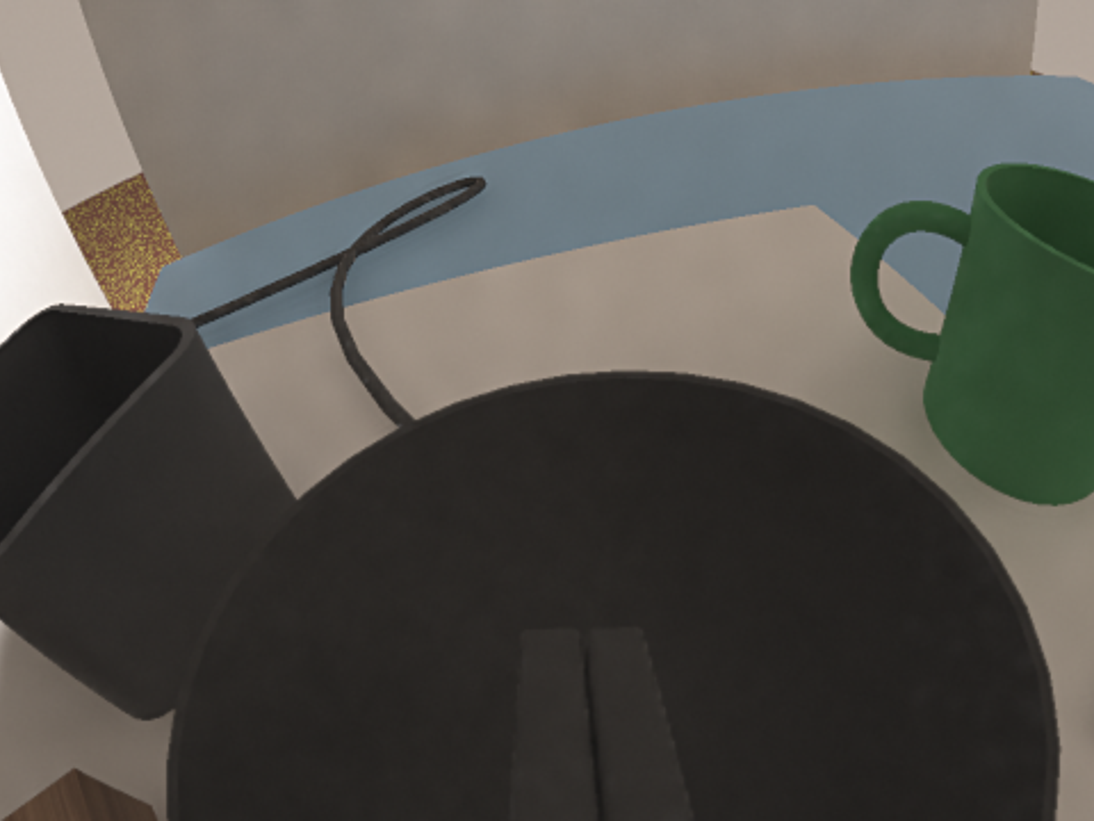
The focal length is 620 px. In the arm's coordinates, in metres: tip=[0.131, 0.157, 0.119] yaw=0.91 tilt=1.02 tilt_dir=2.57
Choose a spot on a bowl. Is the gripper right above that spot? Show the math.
Bowl: pixel (668, 527)
Spot straight below the gripper: (596, 725)
Error right in the picture ≈ 0.022 m
Error up in the picture ≈ 0.046 m
Picture right, in the arm's axes = (cos(yaw), sin(yaw)) = (cos(0.91), sin(0.91)) = (0.614, 0.790)
Picture up, in the arm's axes = (-sin(yaw), cos(yaw)) = (-0.790, 0.614)
Move = error right × picture right + error up × picture up = 0.022 × (0.614, 0.790) + 0.046 × (-0.790, 0.614) = (-0.023, 0.046) m
New position = tip + move = (0.131, 0.157) + (-0.023, 0.046) = (0.108, 0.203) m
Length of the move = √((-0.023)² + 0.046²) = 0.051 m
Lined up (within 0.02 m)? 0.051 ≥ 0.02, so no
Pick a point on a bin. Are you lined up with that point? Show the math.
Bin: pixel (117, 505)
Spot straight below the gripper: (596, 725)
Error right in the picture ≈ -0.113 m
Error up in the picture ≈ 0.031 m
Picture right, in the arm's axes = (cos(yaw), sin(yaw)) = (cos(0.91), sin(0.91)) = (0.614, 0.790)
Picture up, in the arm's axes = (-sin(yaw), cos(yaw)) = (-0.790, 0.614)
Move = error right × picture right + error up × picture up = -0.113 × (0.614, 0.790) + 0.031 × (-0.790, 0.614) = (-0.094, -0.070) m
New position = tip + move = (0.131, 0.157) + (-0.094, -0.070) = (0.037, 0.087) m
Length of the move = √((-0.094)² + (-0.070)²) = 0.117 m
Lined up (within 0.02 m)? 0.117 ≥ 0.02, so no
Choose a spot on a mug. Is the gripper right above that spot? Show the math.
Mug: pixel (1040, 324)
Spot straight below the gripper: (596, 725)
Error right in the picture ≈ 0.130 m
Error up in the picture ≈ 0.062 m
Picture right, in the arm's axes = (cos(yaw), sin(yaw)) = (cos(0.91), sin(0.91)) = (0.614, 0.790)
Picture up, in the arm's axes = (-sin(yaw), cos(yaw)) = (-0.790, 0.614)
Move = error right × picture right + error up × picture up = 0.130 × (0.614, 0.790) + 0.062 × (-0.790, 0.614) = (0.031, 0.141) m
New position = tip + move = (0.131, 0.157) + (0.031, 0.141) = (0.162, 0.298) m
Length of the move = √(0.031² + 0.141²) = 0.144 m
Lined up (within 0.02 m)? 0.144 ≥ 0.02, so no
